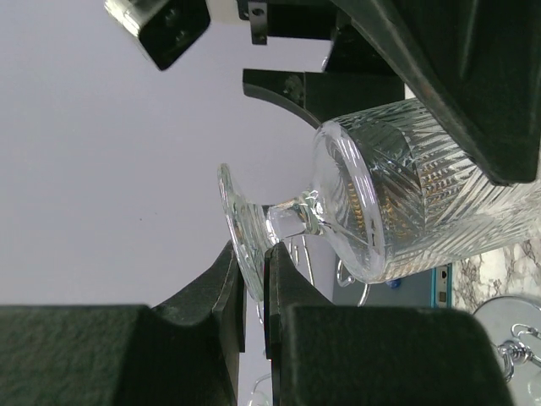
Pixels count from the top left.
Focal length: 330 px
the surface at (463, 386) observed depth	3 cm
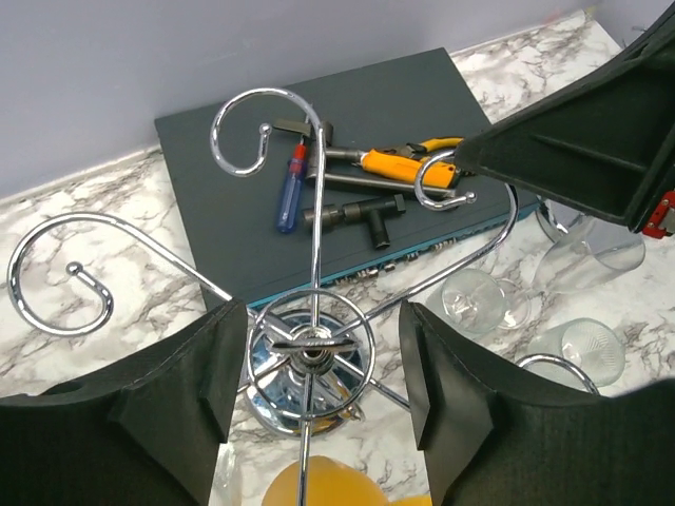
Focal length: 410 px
the surface at (51, 53) observed depth	42 cm
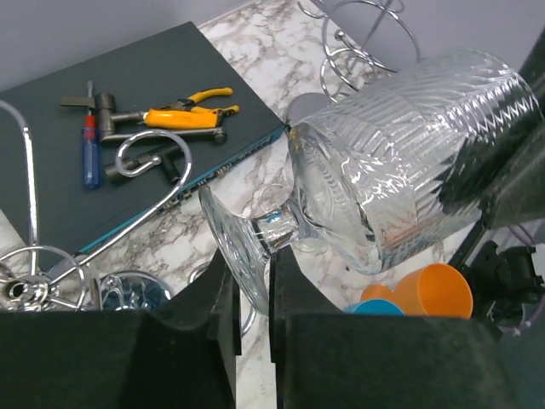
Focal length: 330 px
the surface at (231, 141) observed depth	58 cm
